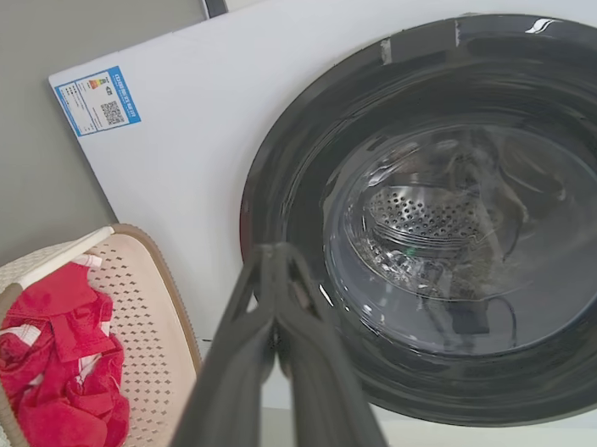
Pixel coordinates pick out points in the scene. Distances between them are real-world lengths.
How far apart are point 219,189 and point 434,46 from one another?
0.979ft

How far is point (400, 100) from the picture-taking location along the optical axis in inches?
16.16

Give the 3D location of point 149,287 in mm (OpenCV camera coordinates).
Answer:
(-198, 86, 546)

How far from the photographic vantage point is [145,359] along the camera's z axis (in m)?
0.56

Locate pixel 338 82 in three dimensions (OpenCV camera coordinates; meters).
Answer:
(0.039, -0.138, 0.411)

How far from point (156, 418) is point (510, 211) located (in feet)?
1.61

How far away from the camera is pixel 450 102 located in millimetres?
405

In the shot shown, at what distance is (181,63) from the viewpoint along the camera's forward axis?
0.48 m

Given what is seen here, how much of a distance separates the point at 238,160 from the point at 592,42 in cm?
36.4

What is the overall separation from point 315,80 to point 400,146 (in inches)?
4.57

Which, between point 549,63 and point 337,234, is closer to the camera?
point 549,63

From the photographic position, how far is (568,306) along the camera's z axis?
1.558 feet

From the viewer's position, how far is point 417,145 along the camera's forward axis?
1.500 feet

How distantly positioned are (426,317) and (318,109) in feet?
1.03

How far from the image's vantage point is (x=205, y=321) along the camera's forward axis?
639 mm

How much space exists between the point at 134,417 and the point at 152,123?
1.229 feet

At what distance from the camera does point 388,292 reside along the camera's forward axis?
1.858 ft

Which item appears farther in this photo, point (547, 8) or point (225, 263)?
point (225, 263)

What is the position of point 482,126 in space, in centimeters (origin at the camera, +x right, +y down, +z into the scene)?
(18.4, -9.7, 42.2)

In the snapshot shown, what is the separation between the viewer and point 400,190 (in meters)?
0.50
